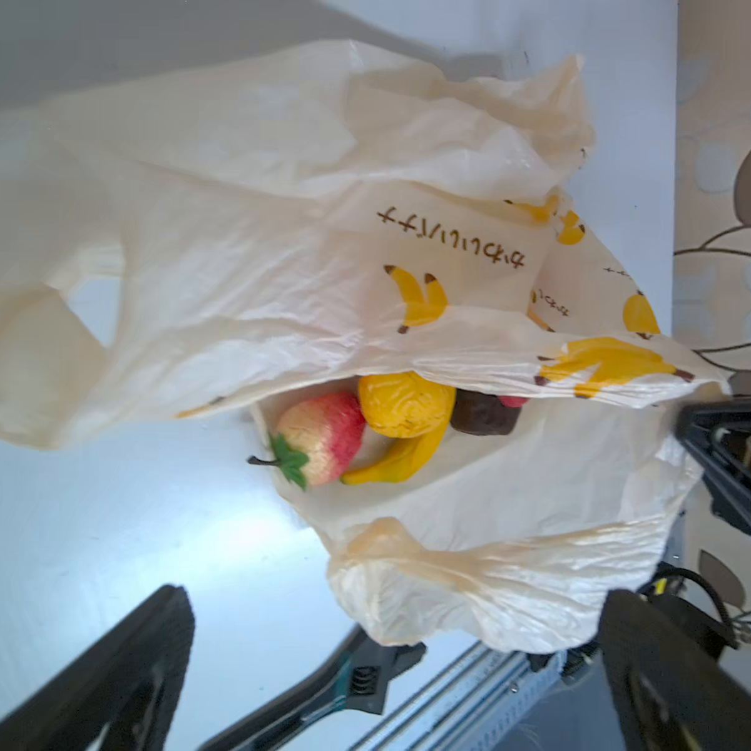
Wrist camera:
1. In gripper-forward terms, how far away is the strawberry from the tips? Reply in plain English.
I'd say 14.7 cm.
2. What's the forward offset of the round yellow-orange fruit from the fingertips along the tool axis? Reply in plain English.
Roughly 17.3 cm.
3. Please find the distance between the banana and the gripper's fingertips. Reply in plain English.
22.2 cm away.
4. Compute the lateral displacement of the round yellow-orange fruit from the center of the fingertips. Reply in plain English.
Close to 0.4 cm right.
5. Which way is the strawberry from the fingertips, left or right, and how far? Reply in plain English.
It comes to 4.8 cm left.
